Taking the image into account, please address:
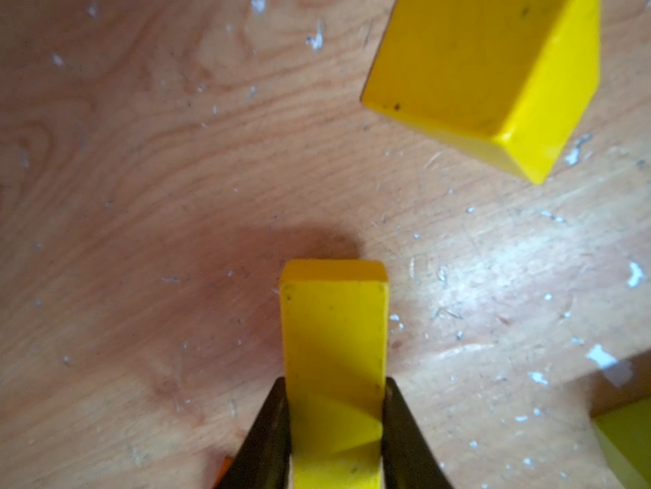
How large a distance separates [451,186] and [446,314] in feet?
0.136

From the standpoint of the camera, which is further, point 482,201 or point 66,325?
point 66,325

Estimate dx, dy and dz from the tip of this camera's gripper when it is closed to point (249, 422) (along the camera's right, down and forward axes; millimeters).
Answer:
(-35, 21, 20)

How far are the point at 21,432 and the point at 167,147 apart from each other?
14.6 cm

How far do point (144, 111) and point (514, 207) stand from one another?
0.118 meters

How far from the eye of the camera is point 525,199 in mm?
82

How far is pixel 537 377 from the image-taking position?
3.86 inches

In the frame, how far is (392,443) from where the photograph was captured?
0.235 ft

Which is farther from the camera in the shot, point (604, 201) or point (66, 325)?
point (66, 325)

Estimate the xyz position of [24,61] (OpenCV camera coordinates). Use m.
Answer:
(-0.092, -0.053, 0.086)

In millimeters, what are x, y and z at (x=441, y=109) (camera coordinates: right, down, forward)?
(27, -30, 62)

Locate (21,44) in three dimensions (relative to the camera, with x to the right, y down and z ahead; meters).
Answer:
(-0.092, -0.057, 0.084)

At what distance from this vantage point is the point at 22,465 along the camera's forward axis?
138 mm

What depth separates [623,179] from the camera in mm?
77

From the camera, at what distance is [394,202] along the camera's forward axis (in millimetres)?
86

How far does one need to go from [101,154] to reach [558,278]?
155 mm

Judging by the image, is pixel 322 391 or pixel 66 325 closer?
pixel 322 391

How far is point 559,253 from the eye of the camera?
0.085 m

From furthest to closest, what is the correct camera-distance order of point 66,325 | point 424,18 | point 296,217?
point 66,325, point 296,217, point 424,18

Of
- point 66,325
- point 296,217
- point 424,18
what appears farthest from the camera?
point 66,325

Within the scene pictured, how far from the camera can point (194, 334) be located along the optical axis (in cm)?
10.7

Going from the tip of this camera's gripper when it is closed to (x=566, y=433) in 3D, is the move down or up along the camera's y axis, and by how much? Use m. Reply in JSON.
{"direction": "down", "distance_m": 0.020}

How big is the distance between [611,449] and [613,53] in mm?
121

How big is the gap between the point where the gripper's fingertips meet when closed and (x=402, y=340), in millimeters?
29

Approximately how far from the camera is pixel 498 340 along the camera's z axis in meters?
0.095

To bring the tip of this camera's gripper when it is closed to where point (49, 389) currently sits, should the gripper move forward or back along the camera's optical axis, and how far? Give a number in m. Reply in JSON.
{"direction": "forward", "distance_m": 0.026}

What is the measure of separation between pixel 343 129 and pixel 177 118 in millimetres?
52
